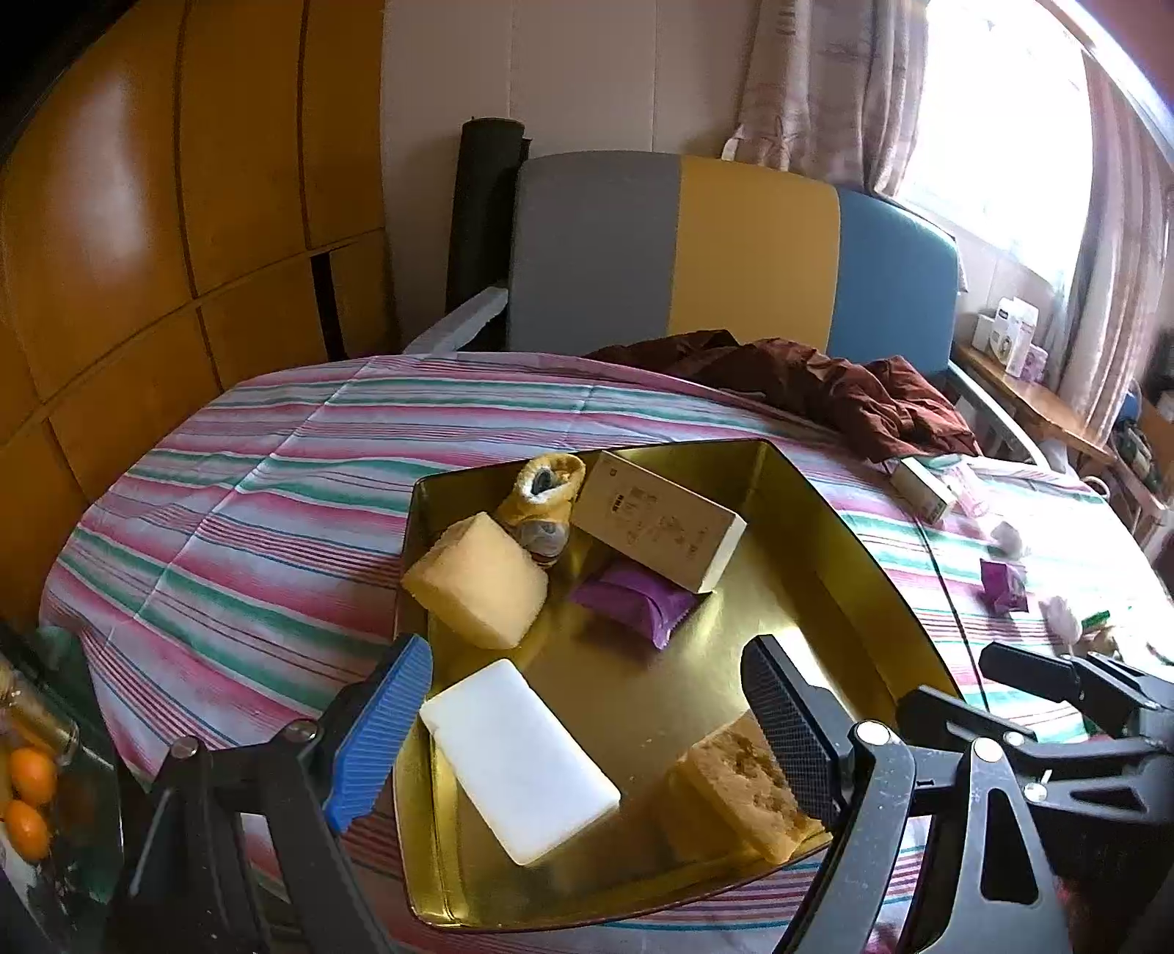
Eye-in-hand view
Q: is the purple packet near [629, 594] more than 1 inch across
(Y/N)
A: Y.
Q: Tell me which way the gold tin tray near [800, 577] should move sideways to be centred in the frame.
A: Left.
